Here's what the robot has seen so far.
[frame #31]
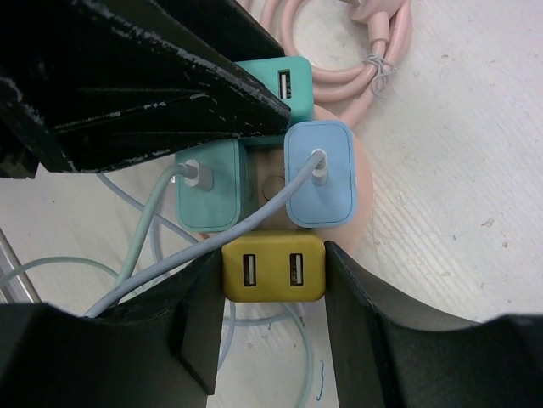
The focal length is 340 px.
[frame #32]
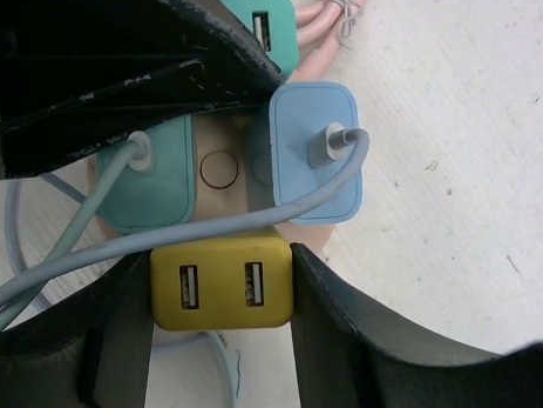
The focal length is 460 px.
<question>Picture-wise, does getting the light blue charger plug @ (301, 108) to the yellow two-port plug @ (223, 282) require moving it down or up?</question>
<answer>Down</answer>
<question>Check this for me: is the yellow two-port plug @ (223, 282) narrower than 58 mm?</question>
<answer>Yes</answer>
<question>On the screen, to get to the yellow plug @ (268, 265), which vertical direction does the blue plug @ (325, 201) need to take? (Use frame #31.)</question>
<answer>Down</answer>
